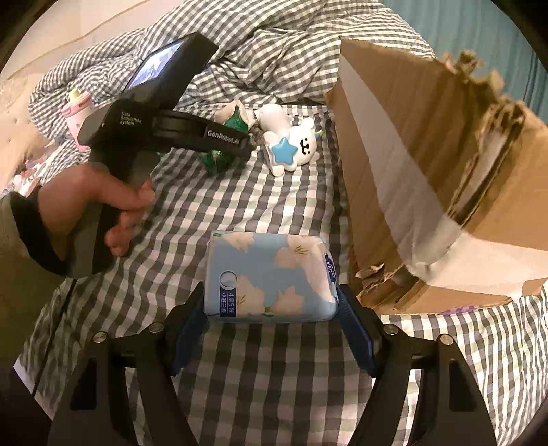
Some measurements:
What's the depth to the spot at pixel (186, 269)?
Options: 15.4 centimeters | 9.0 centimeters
15.4 centimeters
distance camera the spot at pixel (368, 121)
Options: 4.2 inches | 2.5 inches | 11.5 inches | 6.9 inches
4.2 inches
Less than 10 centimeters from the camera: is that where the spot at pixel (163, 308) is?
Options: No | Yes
No
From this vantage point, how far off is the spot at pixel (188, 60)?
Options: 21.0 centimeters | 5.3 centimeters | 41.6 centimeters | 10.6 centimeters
10.6 centimeters
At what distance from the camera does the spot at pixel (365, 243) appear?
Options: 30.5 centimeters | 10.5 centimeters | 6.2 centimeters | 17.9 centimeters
10.5 centimeters
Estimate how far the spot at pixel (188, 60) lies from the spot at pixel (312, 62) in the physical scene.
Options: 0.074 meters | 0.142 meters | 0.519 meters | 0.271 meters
0.271 meters
